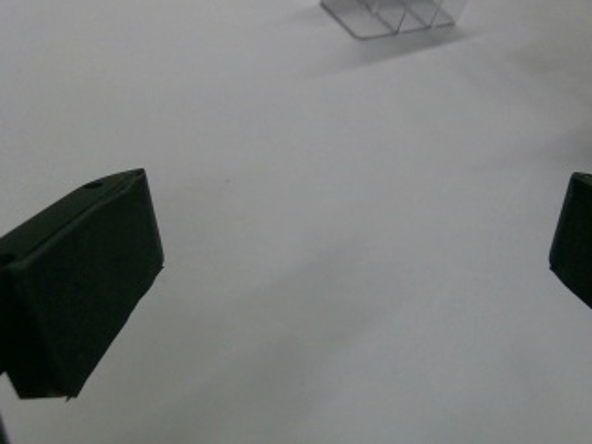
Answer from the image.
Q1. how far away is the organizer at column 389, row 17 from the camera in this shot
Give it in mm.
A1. 321 mm

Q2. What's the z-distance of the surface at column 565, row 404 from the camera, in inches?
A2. 6.8 in

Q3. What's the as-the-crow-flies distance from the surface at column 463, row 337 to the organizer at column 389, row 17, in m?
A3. 0.262 m

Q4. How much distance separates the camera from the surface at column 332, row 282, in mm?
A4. 186 mm

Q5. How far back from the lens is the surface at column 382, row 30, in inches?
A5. 12.6 in

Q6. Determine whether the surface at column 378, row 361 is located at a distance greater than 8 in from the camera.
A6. nope

